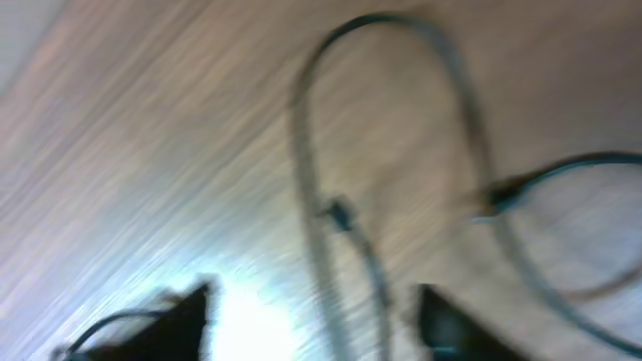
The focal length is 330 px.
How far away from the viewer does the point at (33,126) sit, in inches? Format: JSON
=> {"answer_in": 13}
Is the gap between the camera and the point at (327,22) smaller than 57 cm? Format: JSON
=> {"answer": true}
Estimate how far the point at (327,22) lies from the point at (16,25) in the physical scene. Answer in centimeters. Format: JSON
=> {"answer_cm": 31}
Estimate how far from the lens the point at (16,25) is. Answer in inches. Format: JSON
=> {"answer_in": 12}
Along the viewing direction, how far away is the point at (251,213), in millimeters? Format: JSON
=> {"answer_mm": 251}
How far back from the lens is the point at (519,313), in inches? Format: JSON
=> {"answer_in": 8}
